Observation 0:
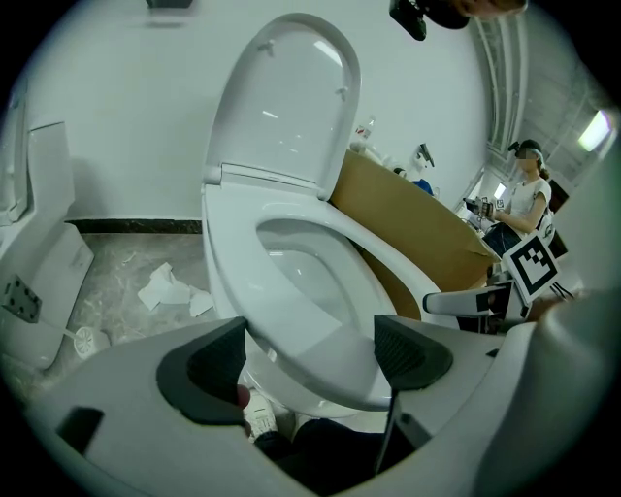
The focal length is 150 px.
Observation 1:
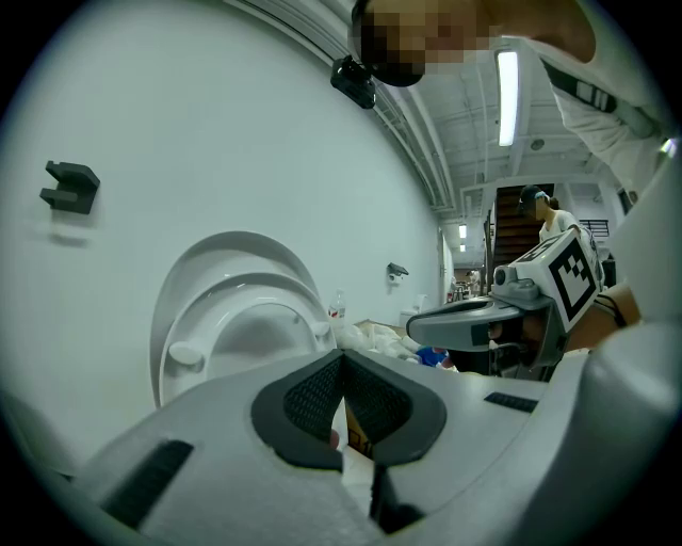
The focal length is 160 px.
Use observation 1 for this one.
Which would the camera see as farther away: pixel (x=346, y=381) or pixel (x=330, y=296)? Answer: pixel (x=330, y=296)
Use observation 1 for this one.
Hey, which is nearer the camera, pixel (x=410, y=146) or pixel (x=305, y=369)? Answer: pixel (x=305, y=369)
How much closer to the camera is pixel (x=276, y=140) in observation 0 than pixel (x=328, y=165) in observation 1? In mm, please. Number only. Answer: 451
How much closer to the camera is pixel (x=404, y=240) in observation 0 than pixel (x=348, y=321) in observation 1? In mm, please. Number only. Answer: 553
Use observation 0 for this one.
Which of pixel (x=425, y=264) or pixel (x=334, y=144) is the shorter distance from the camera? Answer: pixel (x=425, y=264)
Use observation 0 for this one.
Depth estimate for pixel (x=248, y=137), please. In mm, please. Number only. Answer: 300
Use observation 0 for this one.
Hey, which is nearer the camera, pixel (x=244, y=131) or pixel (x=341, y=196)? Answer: pixel (x=244, y=131)
